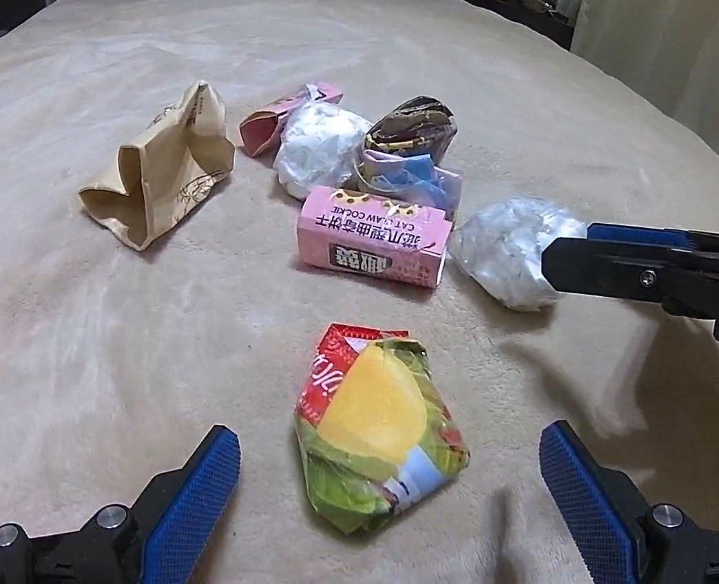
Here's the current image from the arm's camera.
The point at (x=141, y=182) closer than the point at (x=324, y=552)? no
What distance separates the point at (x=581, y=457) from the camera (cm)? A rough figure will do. approx. 9cm
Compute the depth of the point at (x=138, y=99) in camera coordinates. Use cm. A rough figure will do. approx. 29cm
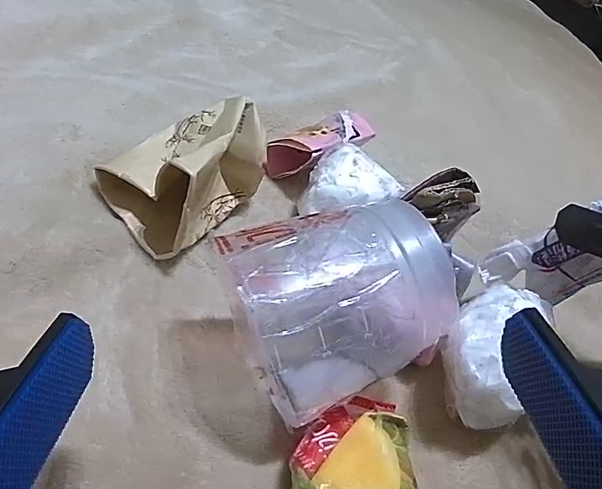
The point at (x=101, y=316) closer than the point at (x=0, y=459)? no
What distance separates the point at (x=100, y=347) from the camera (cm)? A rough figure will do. approx. 19cm
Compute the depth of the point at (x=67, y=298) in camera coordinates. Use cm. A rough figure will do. approx. 20cm
